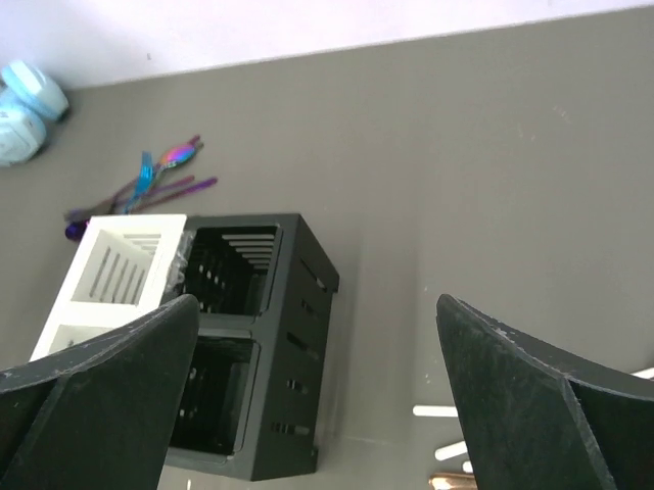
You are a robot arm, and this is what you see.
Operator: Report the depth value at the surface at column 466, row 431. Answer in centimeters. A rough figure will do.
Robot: 12cm.
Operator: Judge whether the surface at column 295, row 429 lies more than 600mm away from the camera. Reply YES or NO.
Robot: NO.
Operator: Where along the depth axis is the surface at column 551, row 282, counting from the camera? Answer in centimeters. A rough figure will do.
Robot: 37cm.
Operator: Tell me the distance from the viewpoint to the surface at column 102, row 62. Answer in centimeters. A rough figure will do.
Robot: 69cm.
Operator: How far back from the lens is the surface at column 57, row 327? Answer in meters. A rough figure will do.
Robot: 0.33m.
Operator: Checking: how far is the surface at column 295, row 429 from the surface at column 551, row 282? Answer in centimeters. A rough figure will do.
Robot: 26cm.
